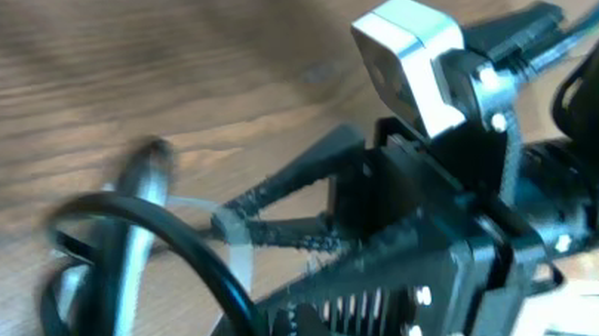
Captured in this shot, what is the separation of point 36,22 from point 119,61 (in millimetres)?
60

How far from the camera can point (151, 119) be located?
0.361 m

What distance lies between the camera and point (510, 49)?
16.3cm

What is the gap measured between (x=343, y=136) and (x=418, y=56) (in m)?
0.075

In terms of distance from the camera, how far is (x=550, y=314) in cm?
80.5

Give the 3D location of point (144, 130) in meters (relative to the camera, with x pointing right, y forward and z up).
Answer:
(-0.117, 0.355, 0.028)

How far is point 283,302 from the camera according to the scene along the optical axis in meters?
0.165

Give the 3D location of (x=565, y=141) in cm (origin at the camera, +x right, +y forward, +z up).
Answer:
(12.0, 22.4, 1.2)

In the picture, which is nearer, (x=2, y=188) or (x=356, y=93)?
(x=2, y=188)

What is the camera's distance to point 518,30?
0.165m

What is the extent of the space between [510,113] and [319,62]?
1.107 ft

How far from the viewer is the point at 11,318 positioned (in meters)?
0.282

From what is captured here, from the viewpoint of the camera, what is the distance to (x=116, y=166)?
336mm

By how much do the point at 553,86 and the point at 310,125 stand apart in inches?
22.05

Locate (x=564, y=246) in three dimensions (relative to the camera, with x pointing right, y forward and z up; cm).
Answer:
(11.2, 21.1, -3.3)

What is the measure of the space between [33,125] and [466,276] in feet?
0.897

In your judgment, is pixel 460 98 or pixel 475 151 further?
pixel 475 151

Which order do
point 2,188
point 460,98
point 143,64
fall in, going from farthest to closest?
point 143,64
point 2,188
point 460,98

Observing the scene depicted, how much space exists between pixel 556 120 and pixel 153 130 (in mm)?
266

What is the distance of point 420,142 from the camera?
22.1cm

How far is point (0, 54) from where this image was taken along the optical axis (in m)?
0.292

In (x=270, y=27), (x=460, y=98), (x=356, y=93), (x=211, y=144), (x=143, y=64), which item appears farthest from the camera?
(x=356, y=93)
